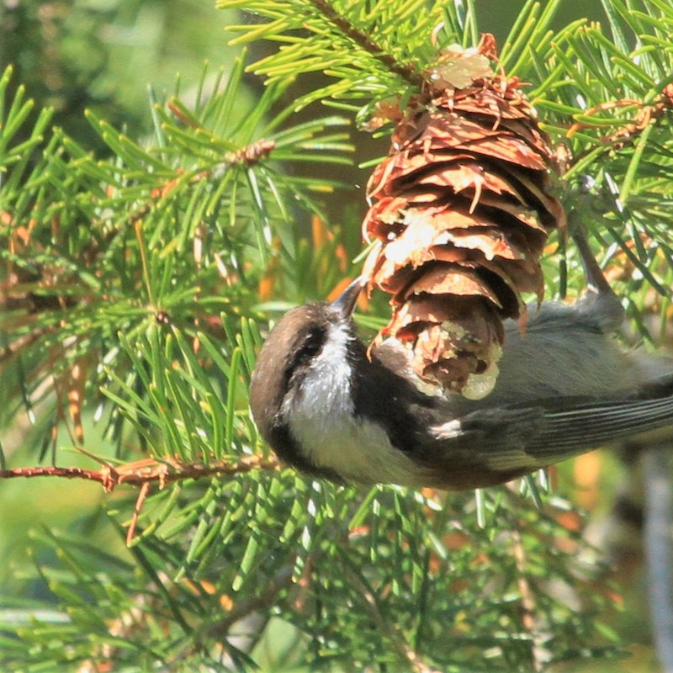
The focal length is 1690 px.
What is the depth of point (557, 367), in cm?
35.2
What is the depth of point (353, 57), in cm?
25.8
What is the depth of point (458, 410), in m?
0.33
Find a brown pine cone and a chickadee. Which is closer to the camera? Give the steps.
Brown pine cone: pixel (459, 220), depth ≈ 25.7 cm
Chickadee: pixel (506, 423), depth ≈ 33.3 cm
Depths: 25.7 < 33.3
Answer: brown pine cone
